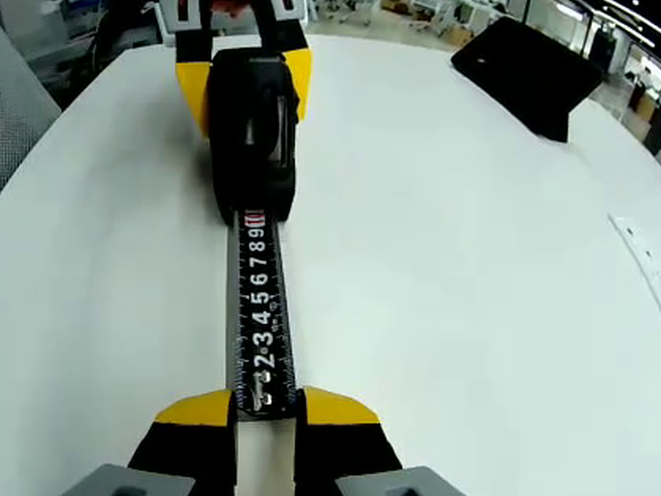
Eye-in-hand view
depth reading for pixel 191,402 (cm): 8.7
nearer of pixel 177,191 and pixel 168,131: pixel 177,191
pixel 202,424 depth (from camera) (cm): 7.7
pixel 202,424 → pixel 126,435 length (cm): 6.4
